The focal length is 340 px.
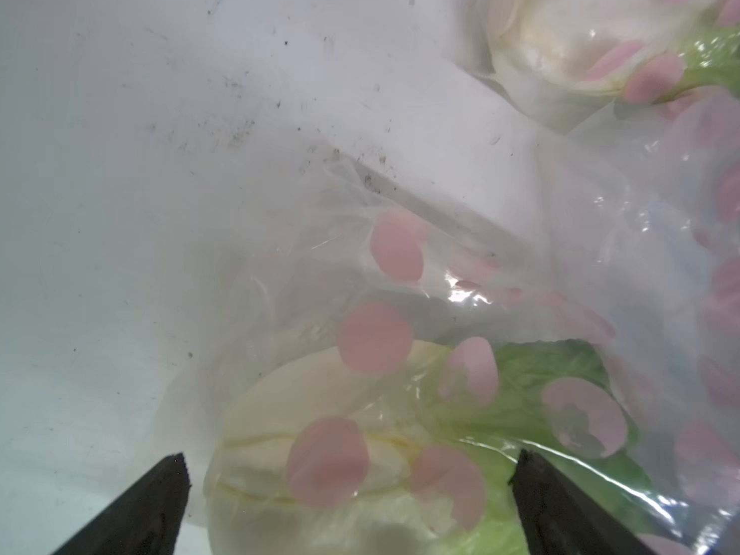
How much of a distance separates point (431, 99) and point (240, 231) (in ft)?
0.427

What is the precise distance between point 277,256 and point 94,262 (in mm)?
78

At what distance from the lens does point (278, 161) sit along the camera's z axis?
0.168 metres

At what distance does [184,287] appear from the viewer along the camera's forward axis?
0.499 ft

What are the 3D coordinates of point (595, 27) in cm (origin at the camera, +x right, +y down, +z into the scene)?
(10.5, -10.9, 16.5)

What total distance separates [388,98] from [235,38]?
0.270 feet

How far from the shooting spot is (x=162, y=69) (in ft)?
0.493

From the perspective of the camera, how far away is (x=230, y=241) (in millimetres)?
159

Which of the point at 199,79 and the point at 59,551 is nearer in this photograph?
the point at 59,551

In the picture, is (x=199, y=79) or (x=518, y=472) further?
(x=199, y=79)

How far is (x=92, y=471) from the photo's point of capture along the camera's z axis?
138 mm

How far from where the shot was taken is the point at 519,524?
115 mm

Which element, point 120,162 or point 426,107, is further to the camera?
point 426,107

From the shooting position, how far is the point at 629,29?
0.540 feet

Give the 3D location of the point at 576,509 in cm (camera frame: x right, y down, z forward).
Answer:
(4.4, 4.6, 7.4)

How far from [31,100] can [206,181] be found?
0.072 meters

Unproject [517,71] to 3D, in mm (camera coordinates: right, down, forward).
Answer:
(80, -106, 191)

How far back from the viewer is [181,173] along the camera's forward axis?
0.499 feet

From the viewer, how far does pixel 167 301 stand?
0.490ft

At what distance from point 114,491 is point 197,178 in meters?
0.135

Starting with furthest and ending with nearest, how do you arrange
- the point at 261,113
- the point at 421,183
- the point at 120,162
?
the point at 421,183 → the point at 261,113 → the point at 120,162

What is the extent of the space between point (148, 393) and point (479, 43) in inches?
10.09

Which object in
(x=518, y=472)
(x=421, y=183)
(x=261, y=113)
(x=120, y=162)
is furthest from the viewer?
(x=421, y=183)
